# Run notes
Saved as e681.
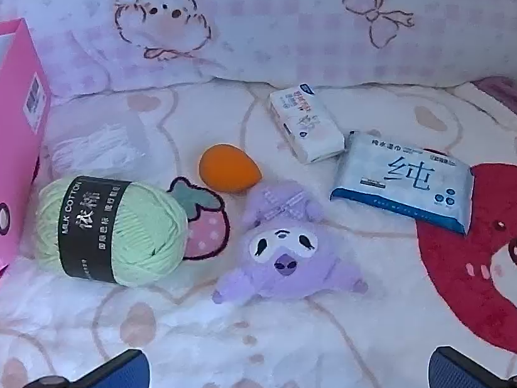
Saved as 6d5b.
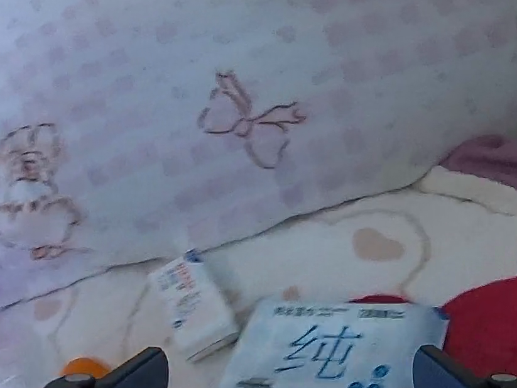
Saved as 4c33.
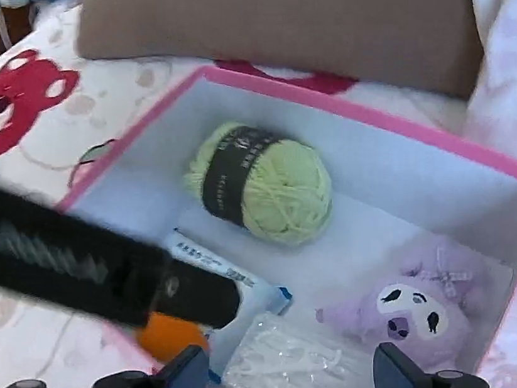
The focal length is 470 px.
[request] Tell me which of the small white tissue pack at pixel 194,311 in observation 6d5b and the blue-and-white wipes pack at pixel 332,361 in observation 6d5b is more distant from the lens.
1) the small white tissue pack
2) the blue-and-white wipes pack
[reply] 1) the small white tissue pack
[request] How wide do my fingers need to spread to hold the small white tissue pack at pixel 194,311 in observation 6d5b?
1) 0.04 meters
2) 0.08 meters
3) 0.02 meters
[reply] 1) 0.04 meters
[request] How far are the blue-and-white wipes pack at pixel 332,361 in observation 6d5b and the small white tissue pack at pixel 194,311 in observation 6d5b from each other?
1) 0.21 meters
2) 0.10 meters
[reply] 2) 0.10 meters
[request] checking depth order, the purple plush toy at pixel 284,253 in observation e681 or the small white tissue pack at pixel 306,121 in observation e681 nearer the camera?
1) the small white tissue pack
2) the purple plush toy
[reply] 2) the purple plush toy
